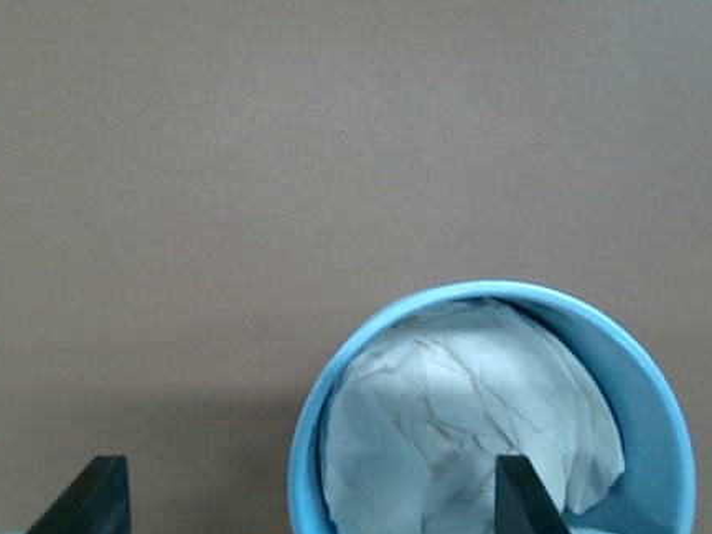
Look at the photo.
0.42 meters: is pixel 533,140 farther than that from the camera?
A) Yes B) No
B) No

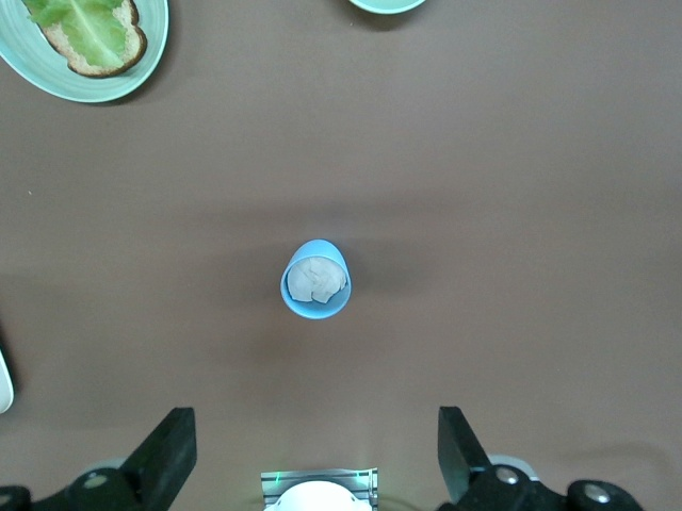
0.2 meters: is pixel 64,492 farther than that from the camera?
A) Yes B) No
B) No

